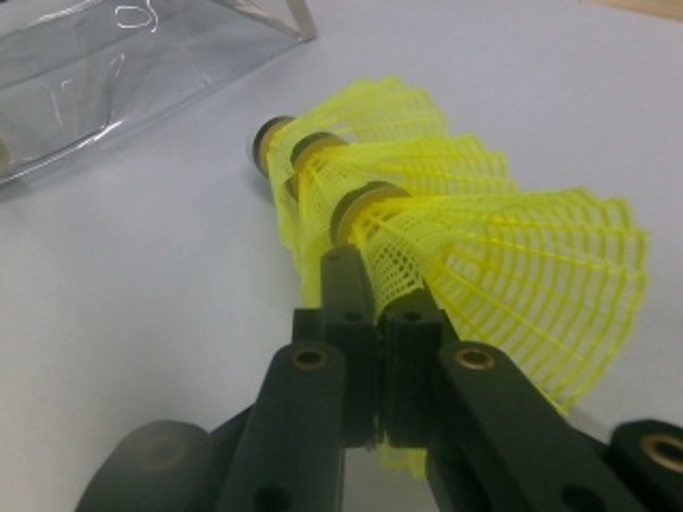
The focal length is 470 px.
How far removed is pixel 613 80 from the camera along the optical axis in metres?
0.218

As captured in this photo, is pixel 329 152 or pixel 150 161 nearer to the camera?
pixel 329 152

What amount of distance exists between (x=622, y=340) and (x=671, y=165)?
9.8 centimetres

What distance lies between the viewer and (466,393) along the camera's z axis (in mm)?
63

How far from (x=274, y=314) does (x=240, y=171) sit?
0.260 feet

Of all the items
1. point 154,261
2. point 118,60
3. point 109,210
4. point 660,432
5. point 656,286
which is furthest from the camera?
point 118,60

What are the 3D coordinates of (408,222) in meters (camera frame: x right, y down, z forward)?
(0.014, -0.007, 0.099)

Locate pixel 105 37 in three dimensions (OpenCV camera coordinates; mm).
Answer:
(-164, -152, 313)

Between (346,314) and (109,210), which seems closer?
(346,314)

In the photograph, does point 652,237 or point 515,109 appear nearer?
point 652,237

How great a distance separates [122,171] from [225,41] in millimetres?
124

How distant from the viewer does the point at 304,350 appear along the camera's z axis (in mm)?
71

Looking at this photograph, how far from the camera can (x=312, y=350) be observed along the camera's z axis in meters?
0.071

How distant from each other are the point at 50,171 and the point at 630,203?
25.1 cm

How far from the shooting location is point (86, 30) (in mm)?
324

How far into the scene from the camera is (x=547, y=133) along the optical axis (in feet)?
0.652

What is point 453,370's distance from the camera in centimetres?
6.8

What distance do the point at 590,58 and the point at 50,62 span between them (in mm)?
323

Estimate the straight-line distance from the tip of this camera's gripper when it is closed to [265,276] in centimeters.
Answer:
6.0

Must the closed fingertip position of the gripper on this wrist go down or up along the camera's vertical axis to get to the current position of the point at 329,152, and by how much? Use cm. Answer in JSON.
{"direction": "up", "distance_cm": 3.8}

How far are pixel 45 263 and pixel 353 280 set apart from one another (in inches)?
5.89

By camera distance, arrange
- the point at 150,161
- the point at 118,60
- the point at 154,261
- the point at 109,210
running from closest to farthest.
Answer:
1. the point at 154,261
2. the point at 109,210
3. the point at 150,161
4. the point at 118,60

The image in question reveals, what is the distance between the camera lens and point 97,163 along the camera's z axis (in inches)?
8.65

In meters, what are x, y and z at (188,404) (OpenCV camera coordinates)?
(-0.045, 0.044, 0.135)

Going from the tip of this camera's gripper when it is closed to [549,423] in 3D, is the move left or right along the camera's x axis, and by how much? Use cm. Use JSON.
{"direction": "right", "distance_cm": 2.1}

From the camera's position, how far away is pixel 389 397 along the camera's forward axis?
7.9 centimetres

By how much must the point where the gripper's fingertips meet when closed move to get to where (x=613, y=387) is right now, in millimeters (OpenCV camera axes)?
(69, 29, 14)
